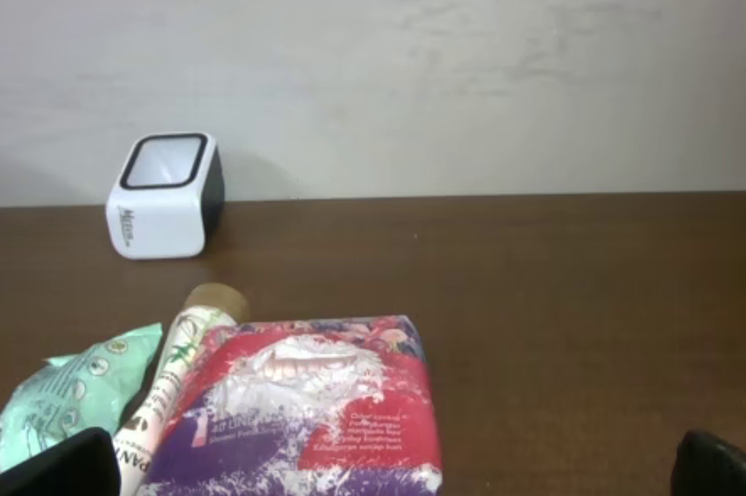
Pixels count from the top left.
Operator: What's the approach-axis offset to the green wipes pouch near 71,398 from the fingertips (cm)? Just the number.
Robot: 16.3
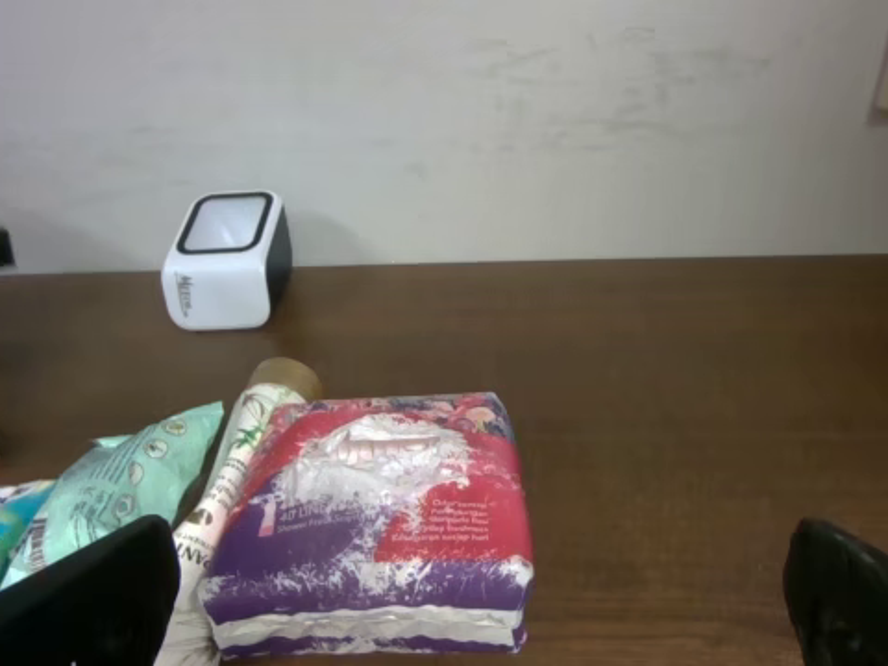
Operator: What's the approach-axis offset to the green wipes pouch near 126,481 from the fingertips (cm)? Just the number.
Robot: 16.4
